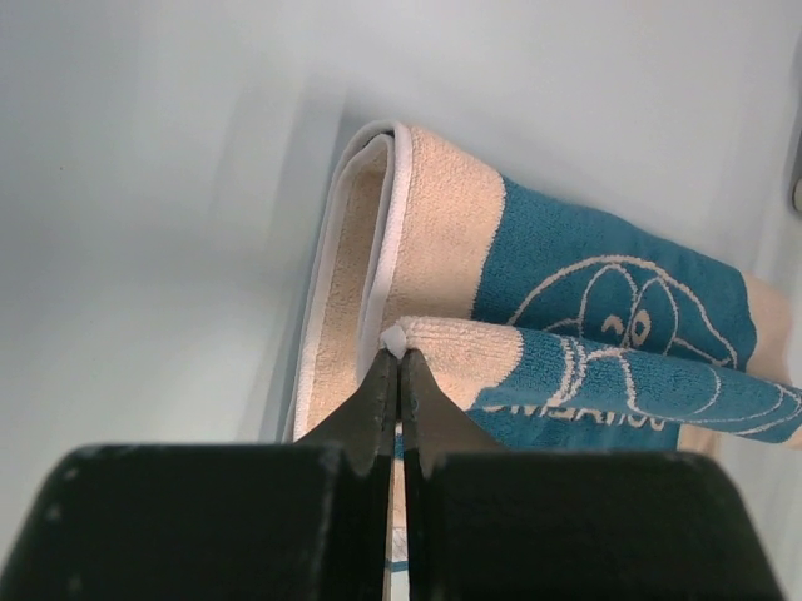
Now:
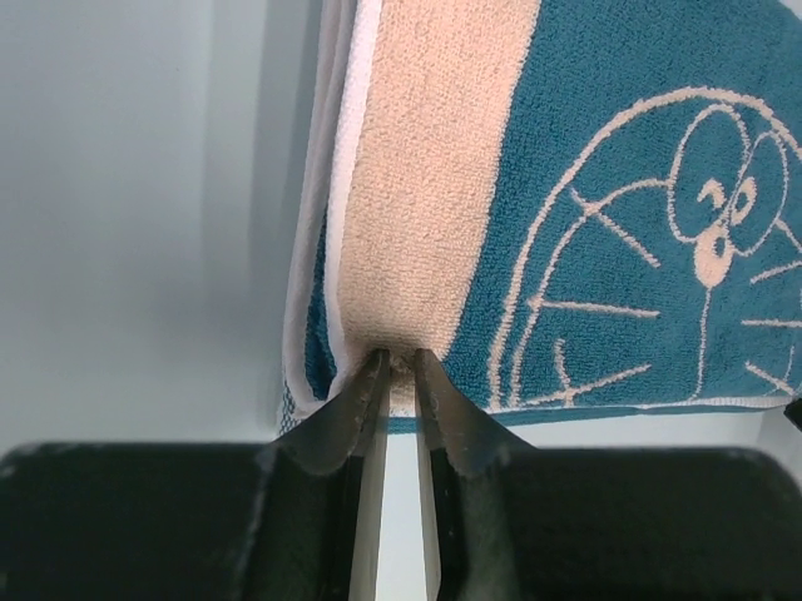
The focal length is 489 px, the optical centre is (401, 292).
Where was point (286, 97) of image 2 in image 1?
[284, 353]
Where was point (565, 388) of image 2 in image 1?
hidden
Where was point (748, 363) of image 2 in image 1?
hidden
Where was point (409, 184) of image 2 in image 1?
hidden
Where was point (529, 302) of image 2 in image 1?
hidden
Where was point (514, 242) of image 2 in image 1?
hidden
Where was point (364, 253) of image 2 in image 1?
hidden
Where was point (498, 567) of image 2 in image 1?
on the gripper
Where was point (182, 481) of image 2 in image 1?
on the gripper
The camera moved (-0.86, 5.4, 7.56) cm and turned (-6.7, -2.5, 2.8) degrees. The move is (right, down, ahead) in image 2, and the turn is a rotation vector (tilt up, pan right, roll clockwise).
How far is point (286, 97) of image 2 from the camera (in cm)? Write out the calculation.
Match in image 1: (284, 353)
Lens distortion: small
With the camera's turn undone = (284, 353) rotated by (6.7, 2.5, -2.8) degrees = (309, 300)
Shift in y = 300 − 97 = 203 px
Pixels from centre = 300 − 292 = 8 px
Depth = (focal length × move down − pixels from centre × move ahead) / shift = (489 × 5.4 − 8 × 7.56) / 203 = (2640.6 − 60.48) / 203 = 2580.12 / 203 = 12.7 cm
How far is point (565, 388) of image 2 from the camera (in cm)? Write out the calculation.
Match in image 1: hidden, so can't triangulate
Depth ≈ 18.2 cm
